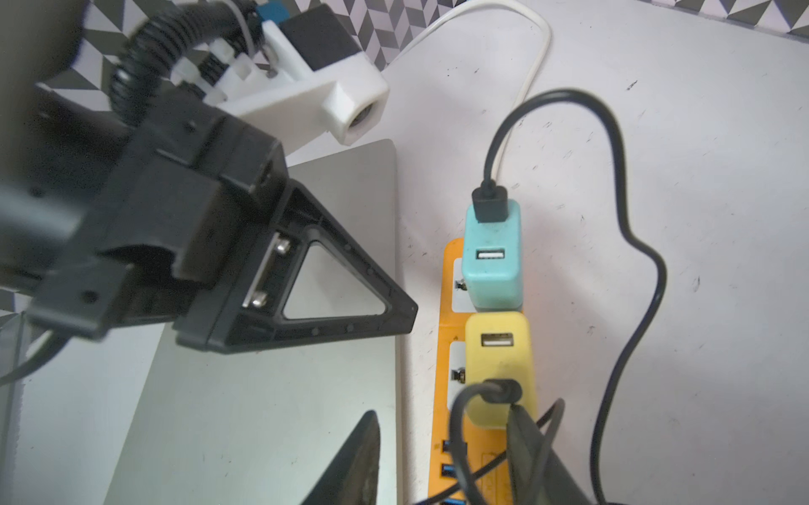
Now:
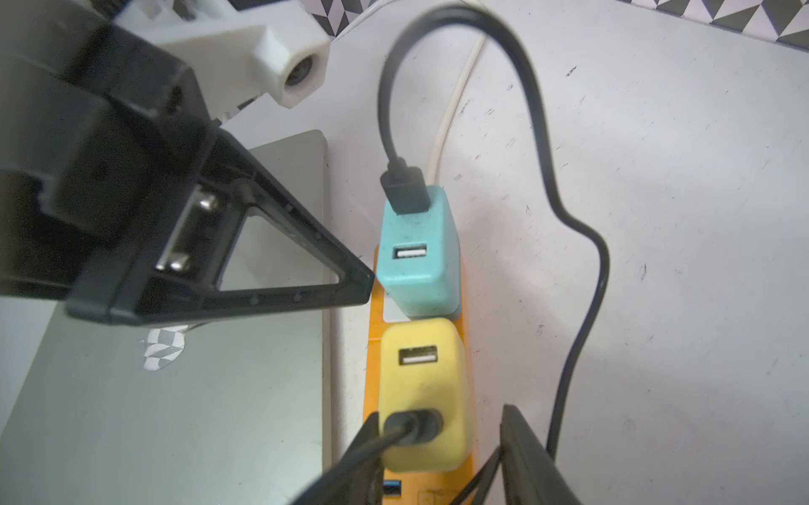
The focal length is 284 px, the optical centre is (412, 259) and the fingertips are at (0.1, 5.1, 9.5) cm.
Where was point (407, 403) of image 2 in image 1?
[489, 375]
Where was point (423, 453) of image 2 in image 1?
[504, 412]
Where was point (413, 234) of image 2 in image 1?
[492, 239]
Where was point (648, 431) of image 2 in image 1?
[694, 432]
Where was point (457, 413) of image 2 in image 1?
[530, 387]
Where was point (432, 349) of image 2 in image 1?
[508, 336]
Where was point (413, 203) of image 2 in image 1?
[494, 214]
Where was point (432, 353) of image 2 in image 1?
[508, 339]
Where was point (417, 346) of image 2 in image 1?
[496, 332]
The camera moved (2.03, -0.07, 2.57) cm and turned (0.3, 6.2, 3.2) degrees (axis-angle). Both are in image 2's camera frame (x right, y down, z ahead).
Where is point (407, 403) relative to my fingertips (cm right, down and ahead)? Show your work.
Match in image 1: (489, 375)
Lens distortion: small
With the camera's turn undone = (489, 375) rotated by (-0.3, -6.2, -3.2) degrees = (463, 370)
Shift in x = 463 − 407 = 56 px
Pixels from centre = 463 − 412 = 51 px
Depth = (focal length × move right − pixels from centre × move ahead) ÷ shift = (284 × 2.03 − 51 × 2.57) ÷ 56 = (576.52 − 131.07) ÷ 56 = 445.45 ÷ 56 = 8.0 cm
Right of the camera ≈ -0.2 cm
Down from the camera ≈ 3.8 cm
Offset = (right, down, depth) − fingertips = (-0.2, 3.8, 8.0) − (0.1, 5.1, 9.5) = (-0.3, -1.3, -1.5) cm
Between the fingers? no
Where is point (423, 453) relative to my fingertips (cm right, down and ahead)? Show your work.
Match in image 1: (504, 412)
Lens distortion: small
With the camera's turn undone = (504, 412) rotated by (-0.3, -6.2, -3.2) degrees = (479, 405)
Shift in x = 479 − 423 = 56 px
Pixels from centre = 479 − 412 = 67 px
Depth = (focal length × move right − pixels from centre × move ahead) ÷ shift = (284 × 2.03 − 67 × 2.57) ÷ 56 = (576.52 − 172.19) ÷ 56 = 404.33 ÷ 56 = 7.2 cm
Right of the camera ≈ 0.3 cm
Down from the camera ≈ 4.6 cm
Offset = (right, down, depth) − fingertips = (0.3, 4.6, 7.2) − (0.1, 5.1, 9.5) = (0.2, -0.5, -2.3) cm
Between the fingers? maybe
